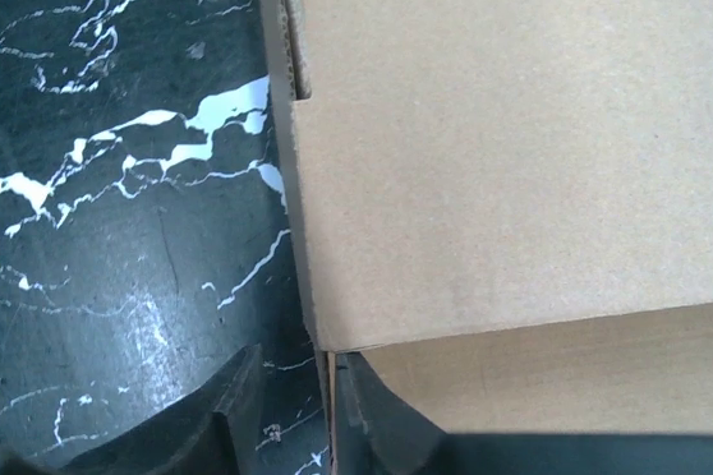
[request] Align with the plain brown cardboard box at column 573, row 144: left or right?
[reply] right
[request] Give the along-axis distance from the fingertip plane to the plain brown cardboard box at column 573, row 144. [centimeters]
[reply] 3.0 centimeters
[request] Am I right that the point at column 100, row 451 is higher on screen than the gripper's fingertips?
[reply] no
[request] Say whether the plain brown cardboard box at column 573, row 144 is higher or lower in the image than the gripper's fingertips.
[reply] higher
